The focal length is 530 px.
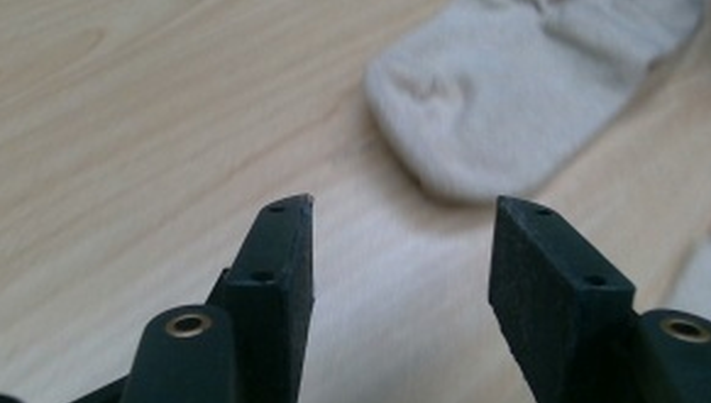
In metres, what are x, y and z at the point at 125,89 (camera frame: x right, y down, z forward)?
(-0.084, -0.041, 0.193)

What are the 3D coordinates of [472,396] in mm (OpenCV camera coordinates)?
(29, 49, 132)

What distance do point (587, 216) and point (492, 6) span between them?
0.106 m

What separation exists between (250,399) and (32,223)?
118mm

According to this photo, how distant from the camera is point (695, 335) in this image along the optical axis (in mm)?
67

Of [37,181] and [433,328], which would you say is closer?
[433,328]

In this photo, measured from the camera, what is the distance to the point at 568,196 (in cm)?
17.0

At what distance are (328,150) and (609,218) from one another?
9.2 cm

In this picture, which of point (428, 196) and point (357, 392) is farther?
point (428, 196)

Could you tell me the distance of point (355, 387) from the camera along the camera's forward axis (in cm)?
13.2

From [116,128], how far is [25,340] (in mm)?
77

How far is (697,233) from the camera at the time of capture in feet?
0.535

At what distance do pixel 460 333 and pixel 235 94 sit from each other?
0.115 m

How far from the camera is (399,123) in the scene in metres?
0.184

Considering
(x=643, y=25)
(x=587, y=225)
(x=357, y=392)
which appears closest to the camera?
(x=357, y=392)

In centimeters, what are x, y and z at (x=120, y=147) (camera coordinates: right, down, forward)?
(-7.9, -1.8, 17.6)

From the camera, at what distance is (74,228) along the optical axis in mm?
157

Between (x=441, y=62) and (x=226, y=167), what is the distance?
0.091 metres

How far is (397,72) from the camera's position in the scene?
0.198 metres

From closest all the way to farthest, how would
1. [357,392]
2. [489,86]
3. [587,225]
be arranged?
[357,392] < [587,225] < [489,86]

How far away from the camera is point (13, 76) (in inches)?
7.66

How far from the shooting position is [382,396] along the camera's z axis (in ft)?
0.429

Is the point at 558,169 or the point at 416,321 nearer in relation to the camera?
the point at 416,321
